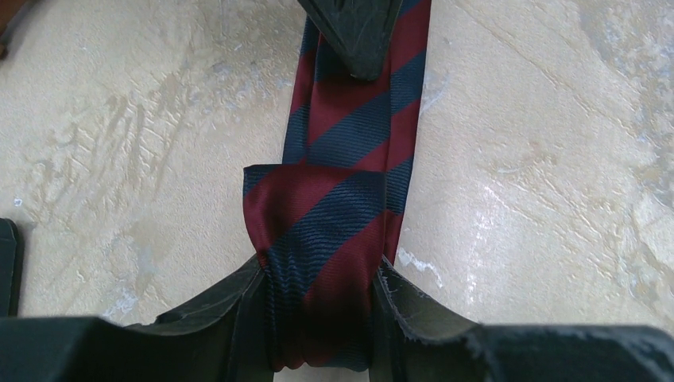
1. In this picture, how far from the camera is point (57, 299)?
15.4 cm
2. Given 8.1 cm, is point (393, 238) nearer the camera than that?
no
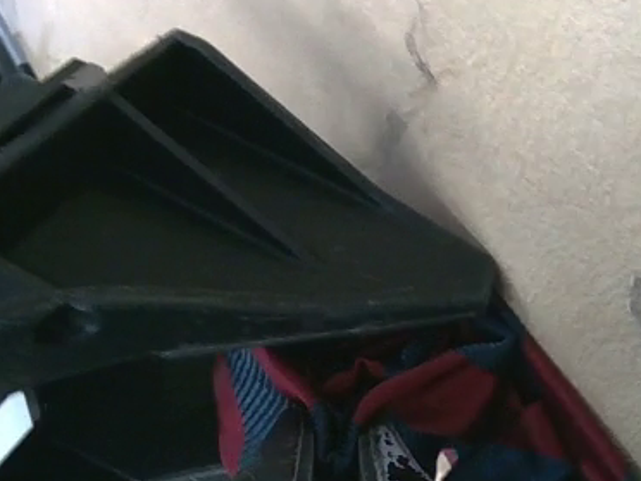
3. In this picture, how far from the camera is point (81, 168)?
13.7 cm
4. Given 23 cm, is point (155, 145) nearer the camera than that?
yes
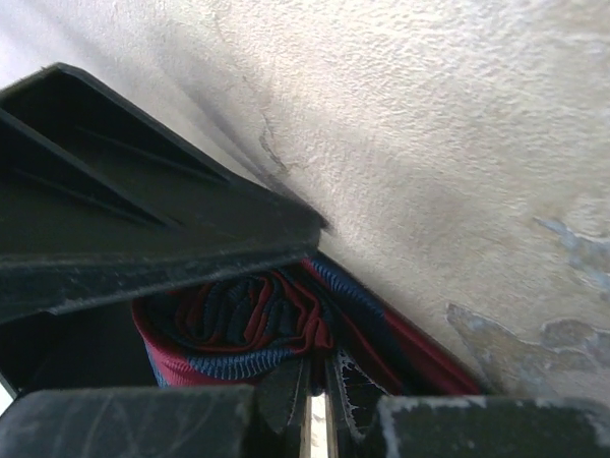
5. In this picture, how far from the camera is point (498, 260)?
8.5 cm
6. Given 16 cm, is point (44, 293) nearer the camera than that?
yes
